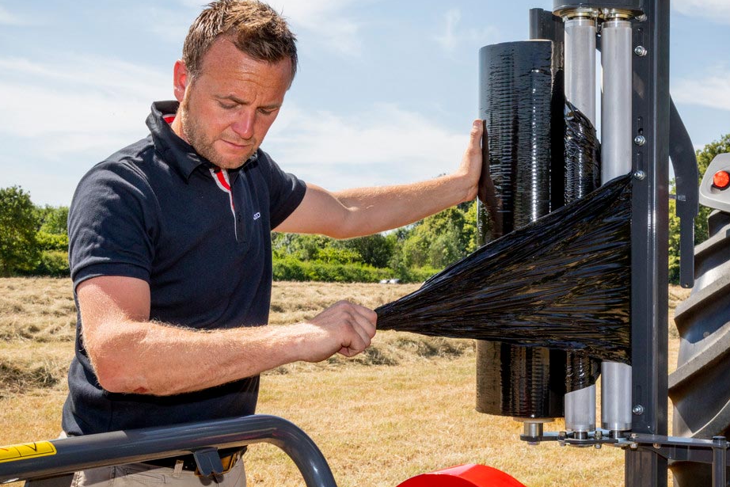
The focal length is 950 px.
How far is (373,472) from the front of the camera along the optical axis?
5845 millimetres

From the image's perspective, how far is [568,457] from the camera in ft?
19.7

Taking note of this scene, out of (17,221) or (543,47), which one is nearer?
(543,47)

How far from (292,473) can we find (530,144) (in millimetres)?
4447

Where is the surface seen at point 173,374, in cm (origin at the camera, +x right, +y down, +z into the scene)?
(-35, 24, 179)

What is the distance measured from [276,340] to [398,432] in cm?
516

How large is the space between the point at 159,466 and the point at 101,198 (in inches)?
26.2

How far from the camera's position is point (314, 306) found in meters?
13.4

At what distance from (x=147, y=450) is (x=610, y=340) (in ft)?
2.75

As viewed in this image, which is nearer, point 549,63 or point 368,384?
point 549,63

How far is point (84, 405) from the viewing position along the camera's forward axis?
2.18 meters

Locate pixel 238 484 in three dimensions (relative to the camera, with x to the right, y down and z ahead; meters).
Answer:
(-0.32, 0.61, 2.44)

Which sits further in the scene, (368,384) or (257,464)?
(368,384)

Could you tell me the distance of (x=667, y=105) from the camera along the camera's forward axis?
5.78 ft

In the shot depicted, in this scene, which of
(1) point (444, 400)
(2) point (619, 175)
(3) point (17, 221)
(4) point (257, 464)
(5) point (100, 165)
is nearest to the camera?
(2) point (619, 175)

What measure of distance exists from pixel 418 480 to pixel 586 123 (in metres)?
0.71

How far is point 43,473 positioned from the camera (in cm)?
143

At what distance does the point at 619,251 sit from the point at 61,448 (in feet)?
3.33

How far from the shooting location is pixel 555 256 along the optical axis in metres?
1.75

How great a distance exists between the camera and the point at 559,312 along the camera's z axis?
176 centimetres

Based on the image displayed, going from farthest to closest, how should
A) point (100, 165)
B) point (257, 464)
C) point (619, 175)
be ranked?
point (257, 464) > point (100, 165) > point (619, 175)

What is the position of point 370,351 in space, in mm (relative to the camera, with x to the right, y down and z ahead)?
(72, 1249, 11094)

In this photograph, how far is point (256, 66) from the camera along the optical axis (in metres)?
2.07
